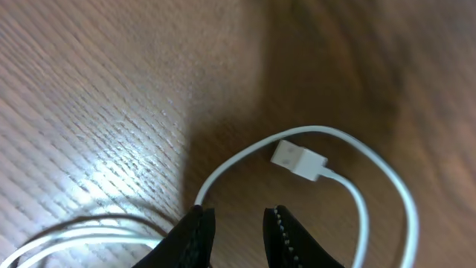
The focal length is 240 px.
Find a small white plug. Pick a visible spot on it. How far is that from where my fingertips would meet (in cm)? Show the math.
Where the fingertips would meet: pixel (237, 219), depth ≈ 9.5 cm
Small white plug: pixel (294, 157), depth ≈ 12.2 cm
Forward = object depth - fingertip depth = 12.2 - 9.5 = 2.7 cm
Right of the fingertips ≈ 2.9 cm
Down from the fingertips ≈ -2.2 cm
Distance = sqrt(forward^2 + right^2 + down^2) = sqrt(2.7^2 + 2.9^2 + (-2.2)^2) = 4.5 cm
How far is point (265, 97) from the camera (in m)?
0.12
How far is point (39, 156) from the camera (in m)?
0.11
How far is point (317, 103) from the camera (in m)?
0.12
